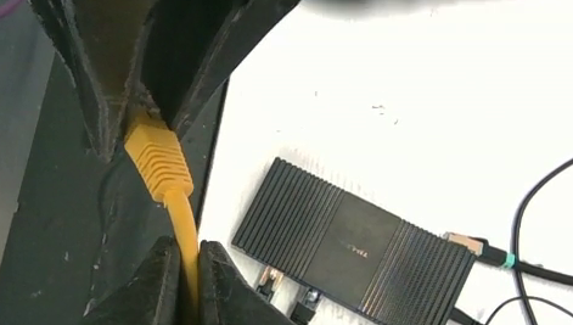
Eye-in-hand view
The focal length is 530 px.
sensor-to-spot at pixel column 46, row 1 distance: 5.3 inches
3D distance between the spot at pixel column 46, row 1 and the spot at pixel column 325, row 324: 11.1 inches
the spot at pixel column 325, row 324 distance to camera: 14.0 inches
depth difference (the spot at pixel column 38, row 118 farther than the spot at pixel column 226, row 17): 10.1 inches
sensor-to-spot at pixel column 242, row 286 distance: 4.1 inches
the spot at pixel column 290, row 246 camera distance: 13.5 inches
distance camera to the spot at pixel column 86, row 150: 14.5 inches
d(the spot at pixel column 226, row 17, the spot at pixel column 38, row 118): 12.1 inches
